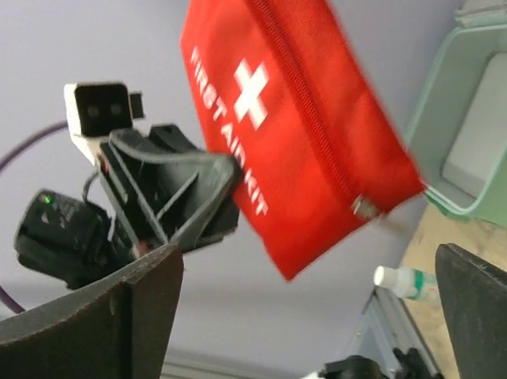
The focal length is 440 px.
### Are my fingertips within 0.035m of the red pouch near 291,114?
no

